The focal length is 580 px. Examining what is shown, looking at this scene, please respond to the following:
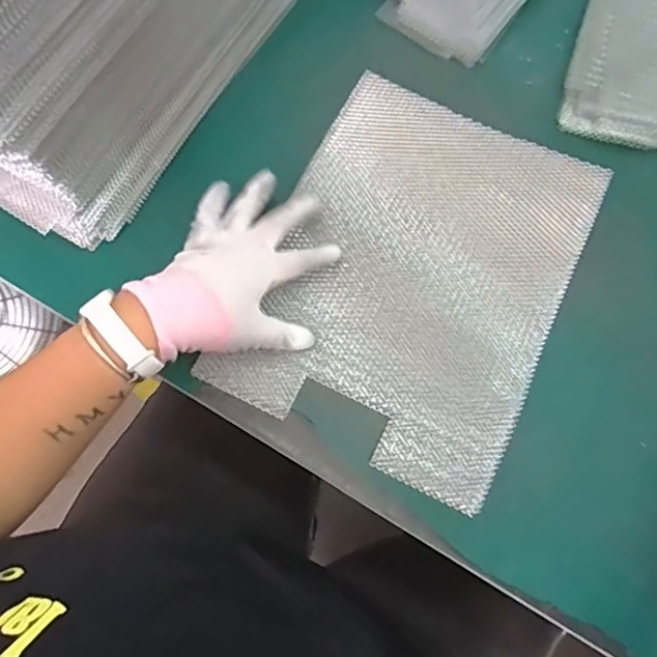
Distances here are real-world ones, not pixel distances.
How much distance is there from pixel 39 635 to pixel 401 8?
580 mm

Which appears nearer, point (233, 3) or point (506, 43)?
point (233, 3)

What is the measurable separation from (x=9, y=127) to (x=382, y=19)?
37.8cm

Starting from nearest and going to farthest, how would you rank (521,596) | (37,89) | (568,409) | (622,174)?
(37,89)
(521,596)
(568,409)
(622,174)

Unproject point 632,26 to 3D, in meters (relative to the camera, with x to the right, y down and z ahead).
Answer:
(0.288, -0.286, 0.547)

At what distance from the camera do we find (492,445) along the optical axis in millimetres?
450

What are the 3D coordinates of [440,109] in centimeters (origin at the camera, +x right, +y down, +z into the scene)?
(10.7, -20.9, 55.1)

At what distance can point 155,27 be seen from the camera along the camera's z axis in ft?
1.434

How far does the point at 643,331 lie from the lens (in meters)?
0.505

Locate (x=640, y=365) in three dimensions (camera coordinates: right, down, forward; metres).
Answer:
(0.265, 0.031, 0.492)

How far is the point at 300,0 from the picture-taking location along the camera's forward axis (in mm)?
587

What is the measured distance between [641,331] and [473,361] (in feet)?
0.525

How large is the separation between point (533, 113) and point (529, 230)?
5.26 inches

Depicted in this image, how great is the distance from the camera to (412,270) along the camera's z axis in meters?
0.502

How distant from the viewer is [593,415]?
483 mm

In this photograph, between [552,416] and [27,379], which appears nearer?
[27,379]

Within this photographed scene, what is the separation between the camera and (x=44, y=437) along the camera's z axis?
382mm

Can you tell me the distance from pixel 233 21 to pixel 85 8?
0.184 metres

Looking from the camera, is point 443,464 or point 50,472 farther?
point 443,464

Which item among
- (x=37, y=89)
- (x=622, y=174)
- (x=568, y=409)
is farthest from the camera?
(x=622, y=174)

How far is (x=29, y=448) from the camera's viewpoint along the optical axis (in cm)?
37.8

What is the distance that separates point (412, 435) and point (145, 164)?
12.77 inches

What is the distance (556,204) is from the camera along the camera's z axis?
0.515 meters
